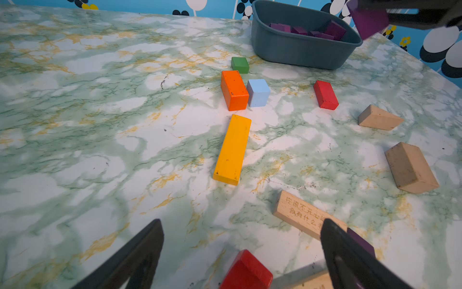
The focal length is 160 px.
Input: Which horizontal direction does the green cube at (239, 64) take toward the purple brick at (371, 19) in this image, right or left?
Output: right
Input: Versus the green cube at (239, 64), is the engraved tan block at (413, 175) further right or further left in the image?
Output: right
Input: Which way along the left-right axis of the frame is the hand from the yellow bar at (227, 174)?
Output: right
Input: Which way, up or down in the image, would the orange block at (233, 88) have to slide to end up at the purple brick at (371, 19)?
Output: up
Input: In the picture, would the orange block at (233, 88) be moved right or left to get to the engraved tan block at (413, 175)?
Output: right
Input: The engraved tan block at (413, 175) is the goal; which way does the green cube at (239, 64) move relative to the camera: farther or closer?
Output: closer
